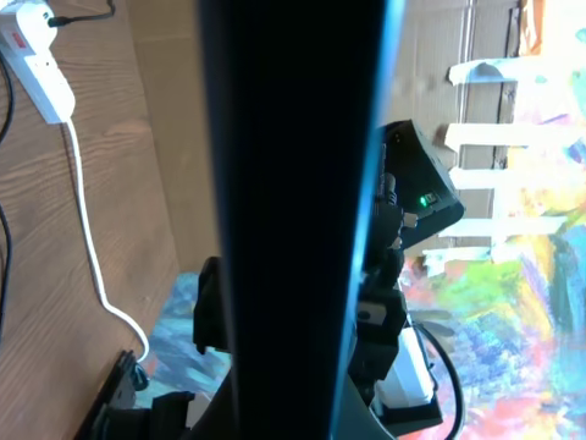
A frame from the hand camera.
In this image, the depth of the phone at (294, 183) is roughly 0.048 meters.
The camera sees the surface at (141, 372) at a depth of 0.689 meters.
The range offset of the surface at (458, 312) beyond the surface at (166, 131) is 0.246 meters.
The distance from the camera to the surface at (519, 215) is 1.072 meters.
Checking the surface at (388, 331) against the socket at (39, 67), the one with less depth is the surface at (388, 331).
